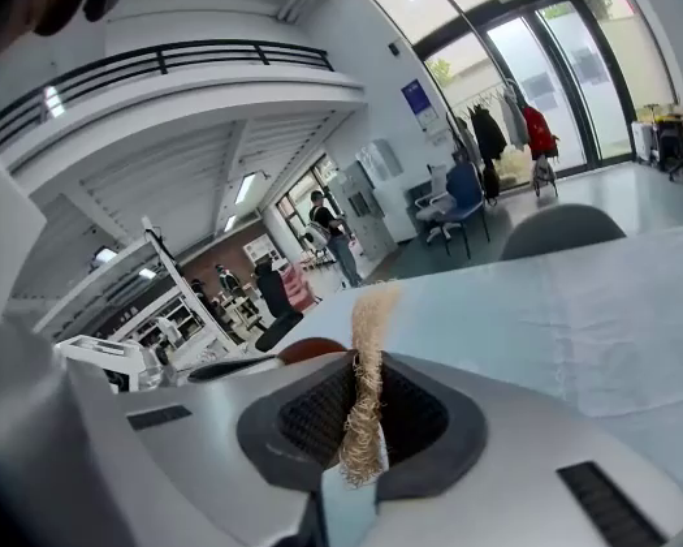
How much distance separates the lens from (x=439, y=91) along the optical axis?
1887 mm

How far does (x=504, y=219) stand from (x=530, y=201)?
53.8cm

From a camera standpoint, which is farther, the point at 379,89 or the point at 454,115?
the point at 379,89

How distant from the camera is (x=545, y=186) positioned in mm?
1646

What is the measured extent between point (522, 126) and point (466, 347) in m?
2.67

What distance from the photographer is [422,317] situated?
0.38 metres

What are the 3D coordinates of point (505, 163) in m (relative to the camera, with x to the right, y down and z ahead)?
(2.349, -1.578, 1.989)

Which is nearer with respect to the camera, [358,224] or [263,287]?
[263,287]

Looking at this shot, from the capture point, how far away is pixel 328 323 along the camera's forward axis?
58.6 centimetres

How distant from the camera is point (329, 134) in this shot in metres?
3.35

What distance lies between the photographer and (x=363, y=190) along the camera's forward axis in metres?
3.07

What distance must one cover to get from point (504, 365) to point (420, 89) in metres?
3.35

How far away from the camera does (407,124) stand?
238.7 cm

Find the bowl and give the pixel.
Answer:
[311,348]

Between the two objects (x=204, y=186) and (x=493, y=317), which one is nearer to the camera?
(x=493, y=317)

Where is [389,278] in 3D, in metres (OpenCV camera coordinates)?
(0.630, 0.065, 2.520)

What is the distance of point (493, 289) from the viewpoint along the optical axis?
30.7 centimetres

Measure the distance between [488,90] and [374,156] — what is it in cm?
193.5
